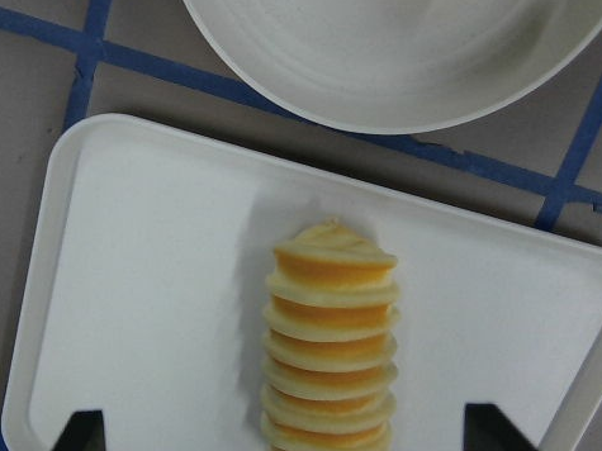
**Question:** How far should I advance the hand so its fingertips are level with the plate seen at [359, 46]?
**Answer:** To be level with the plate seen at [359, 46], the gripper must still advance 12.2 cm.

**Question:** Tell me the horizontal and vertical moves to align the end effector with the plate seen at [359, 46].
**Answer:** To center the plate seen at [359, 46] on the tool axis, the gripper moves 4.3 cm right and 11.9 cm up.

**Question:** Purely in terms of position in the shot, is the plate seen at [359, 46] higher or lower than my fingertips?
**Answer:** The plate seen at [359, 46] is higher in the shot.

